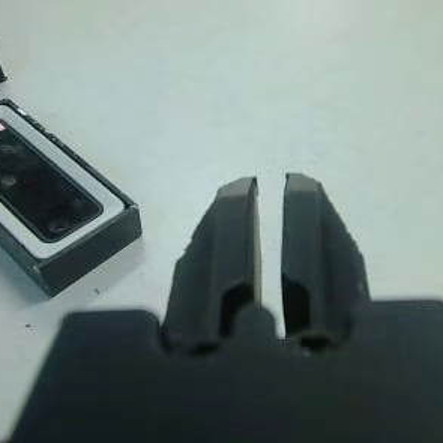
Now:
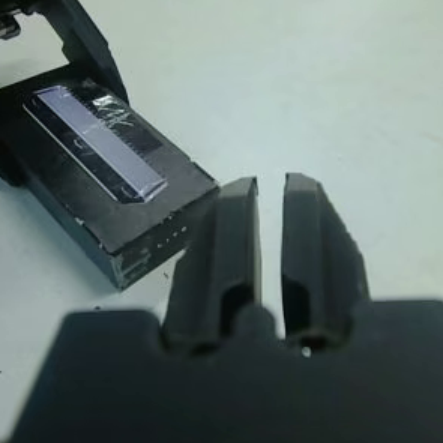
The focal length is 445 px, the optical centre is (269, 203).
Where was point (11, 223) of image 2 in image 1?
out of view
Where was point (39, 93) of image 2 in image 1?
moved
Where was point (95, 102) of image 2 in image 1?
moved
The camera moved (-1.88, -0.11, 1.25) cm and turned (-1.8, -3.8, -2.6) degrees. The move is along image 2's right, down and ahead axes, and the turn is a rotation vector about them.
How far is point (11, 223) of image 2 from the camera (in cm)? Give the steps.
In image 1: out of view, so can't triangulate
Depth ≈ 18.5 cm
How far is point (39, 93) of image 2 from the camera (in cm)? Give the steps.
In image 1: it moved, so can't triangulate
Depth ≈ 21.0 cm
